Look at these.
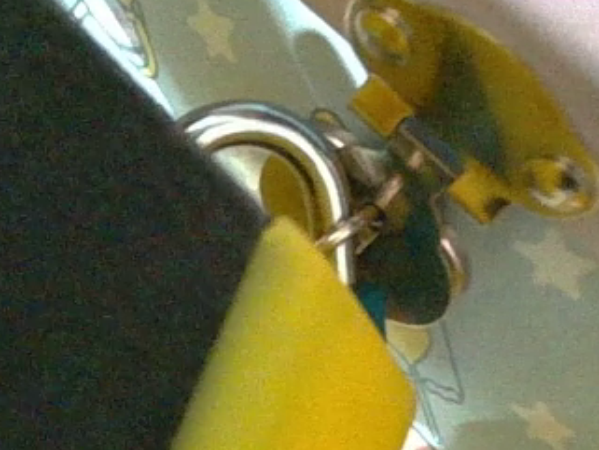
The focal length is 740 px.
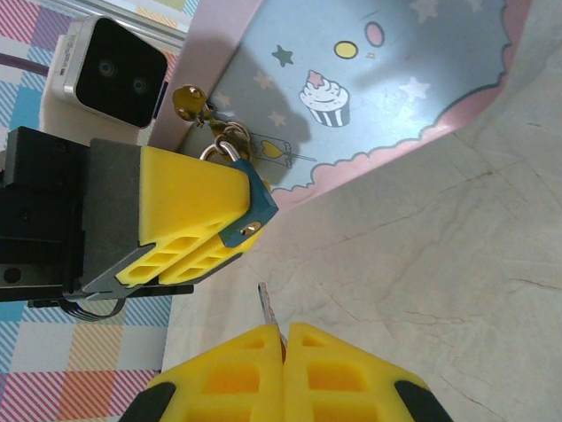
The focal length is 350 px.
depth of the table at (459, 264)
15.1cm
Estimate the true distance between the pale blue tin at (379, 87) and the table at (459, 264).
9.5cm
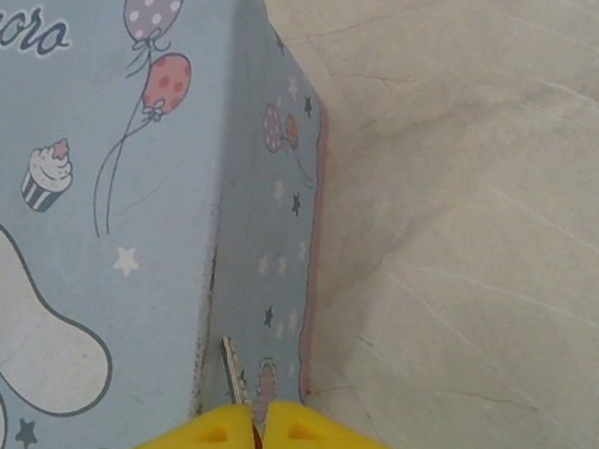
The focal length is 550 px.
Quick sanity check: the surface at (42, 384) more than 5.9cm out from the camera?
yes
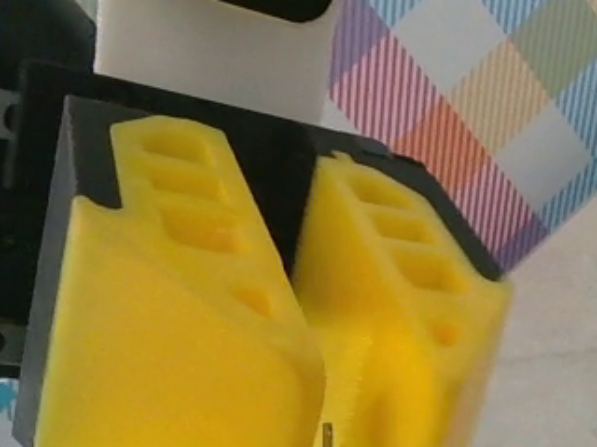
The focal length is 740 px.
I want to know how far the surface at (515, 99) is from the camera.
77.2cm
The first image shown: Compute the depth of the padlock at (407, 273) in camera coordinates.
8.7cm
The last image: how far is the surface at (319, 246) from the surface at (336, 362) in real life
2.4cm
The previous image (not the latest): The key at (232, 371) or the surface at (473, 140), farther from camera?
the surface at (473, 140)
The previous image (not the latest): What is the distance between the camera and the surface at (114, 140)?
10.5cm
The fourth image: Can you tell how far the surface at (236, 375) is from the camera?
8.1cm
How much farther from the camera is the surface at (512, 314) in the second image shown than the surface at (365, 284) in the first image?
3.9cm
